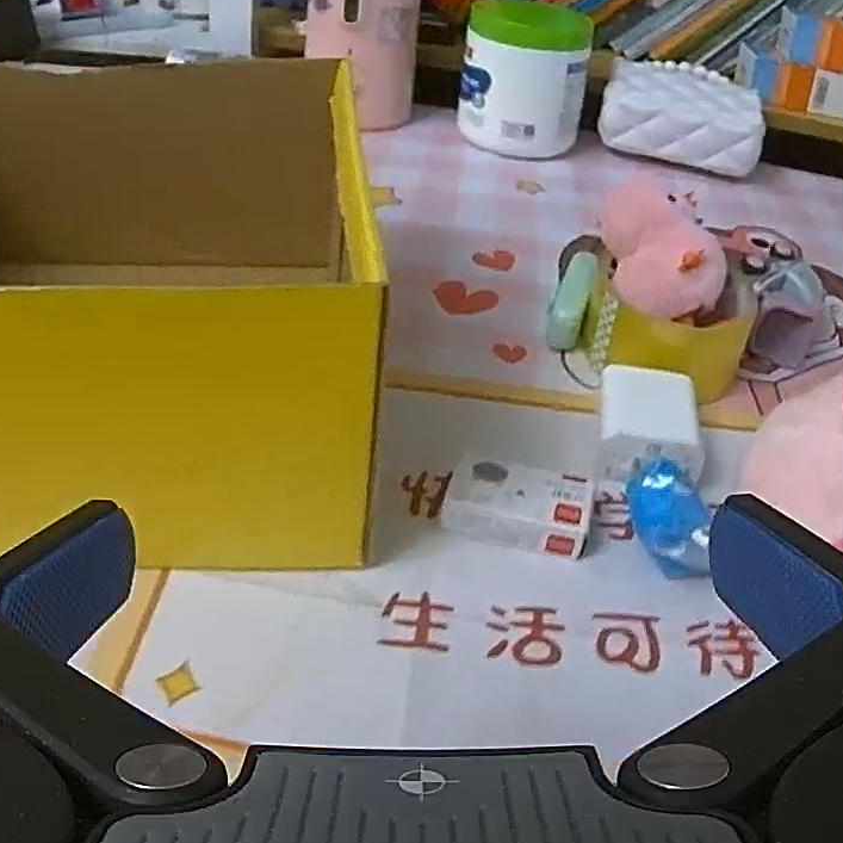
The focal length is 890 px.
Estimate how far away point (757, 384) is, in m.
0.426
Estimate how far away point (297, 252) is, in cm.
47.6
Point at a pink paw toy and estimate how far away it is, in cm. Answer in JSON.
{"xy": [676, 272], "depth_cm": 40.0}
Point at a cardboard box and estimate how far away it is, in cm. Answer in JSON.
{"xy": [1, 299], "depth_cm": 23.2}
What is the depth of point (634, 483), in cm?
32.1
